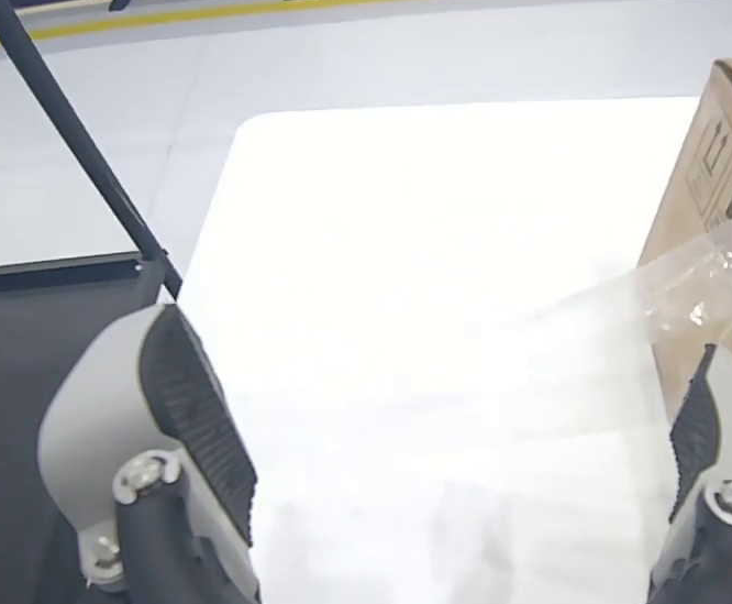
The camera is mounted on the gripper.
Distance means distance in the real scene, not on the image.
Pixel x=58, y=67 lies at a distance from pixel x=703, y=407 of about 2415 mm.
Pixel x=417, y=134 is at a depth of 494 mm.
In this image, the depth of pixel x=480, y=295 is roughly 369 mm.
